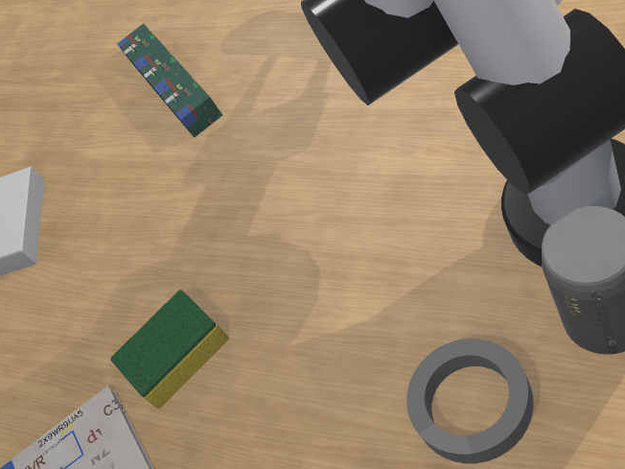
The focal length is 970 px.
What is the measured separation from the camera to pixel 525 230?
36.19 inches

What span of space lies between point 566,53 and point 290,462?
0.448 m

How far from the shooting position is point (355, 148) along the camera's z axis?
1100mm

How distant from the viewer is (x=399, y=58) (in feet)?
2.666

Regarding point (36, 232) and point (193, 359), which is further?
point (36, 232)

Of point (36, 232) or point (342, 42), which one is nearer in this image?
point (342, 42)

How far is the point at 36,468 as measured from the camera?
1.009 metres

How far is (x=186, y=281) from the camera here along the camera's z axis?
1088mm

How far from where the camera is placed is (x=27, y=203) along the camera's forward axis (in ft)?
3.973

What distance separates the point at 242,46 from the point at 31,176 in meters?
0.321

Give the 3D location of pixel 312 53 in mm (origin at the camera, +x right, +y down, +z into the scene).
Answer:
(-1, -226, 1210)

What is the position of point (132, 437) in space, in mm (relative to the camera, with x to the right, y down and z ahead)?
(-182, 206, 985)

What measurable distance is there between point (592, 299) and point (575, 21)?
8.81 inches

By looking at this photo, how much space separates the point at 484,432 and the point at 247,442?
24.0 centimetres

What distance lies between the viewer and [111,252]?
115.5 centimetres

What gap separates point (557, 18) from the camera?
76.5 cm
